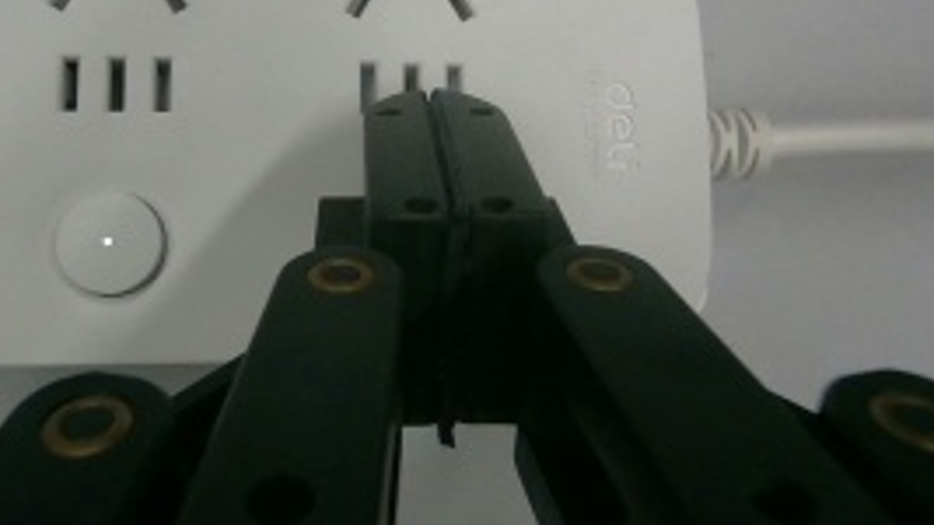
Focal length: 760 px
(1) If this photo were printed on thin paper and viewed from the front, which side would the power strip be on, right or left?
Solution: left
(2) If the gripper is at the image centre, which way, right or left, must it move in the image to get away from the power strip?
Solution: right
(3) If detections are sorted by top-left-origin y in ascending order, which comes first, the round white button at (110, 232) or the power strip?
Solution: the power strip
